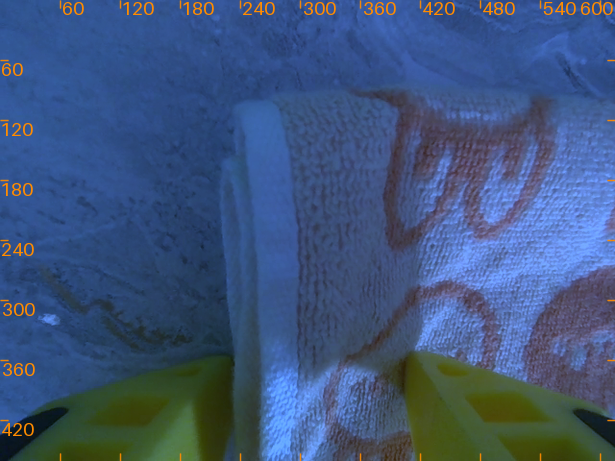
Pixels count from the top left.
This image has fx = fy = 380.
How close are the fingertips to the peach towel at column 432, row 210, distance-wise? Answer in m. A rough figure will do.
approximately 0.05 meters
